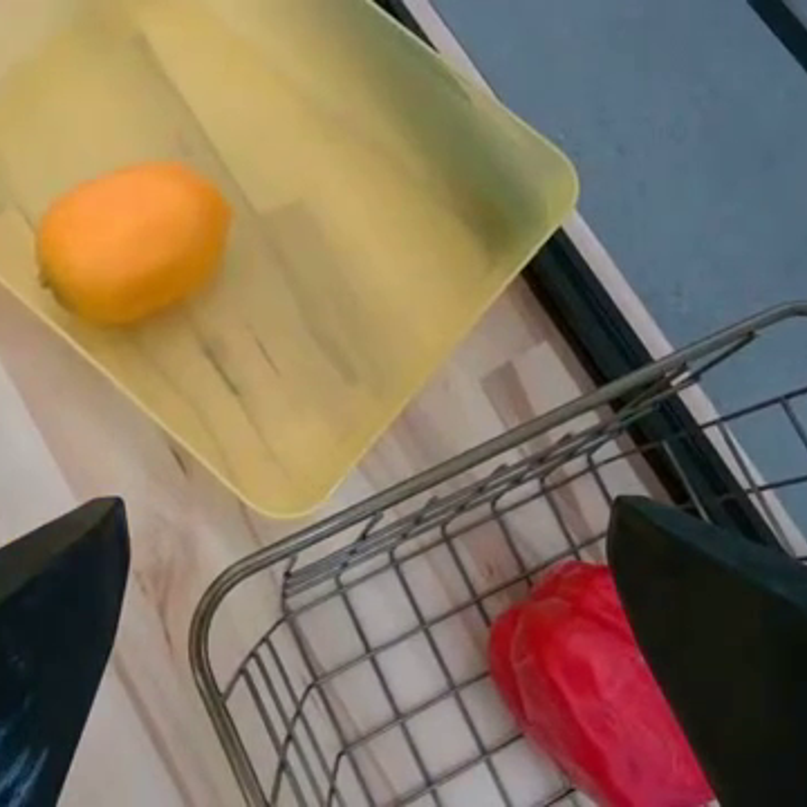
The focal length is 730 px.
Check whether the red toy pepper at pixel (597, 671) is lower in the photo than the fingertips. yes
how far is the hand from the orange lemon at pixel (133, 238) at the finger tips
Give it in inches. 7.9 inches
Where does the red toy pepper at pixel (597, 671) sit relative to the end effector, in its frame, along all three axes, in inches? 3.4 inches right, 4.3 inches down, 3.9 inches forward
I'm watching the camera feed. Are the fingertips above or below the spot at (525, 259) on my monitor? below
